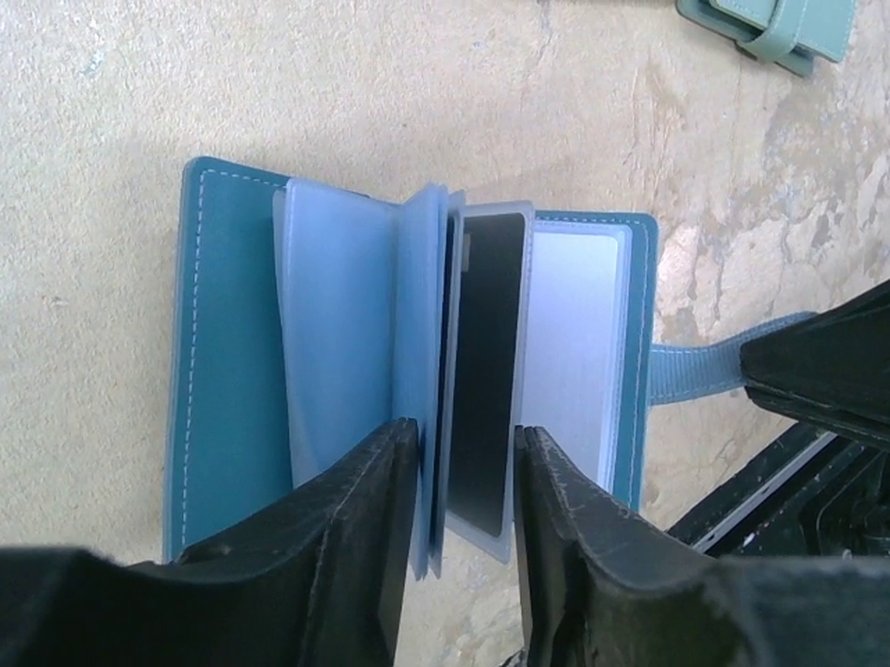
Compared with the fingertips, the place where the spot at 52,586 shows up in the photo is lower.
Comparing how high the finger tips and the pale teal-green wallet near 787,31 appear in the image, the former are lower.
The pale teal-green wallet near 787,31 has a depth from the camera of 27.5 cm.
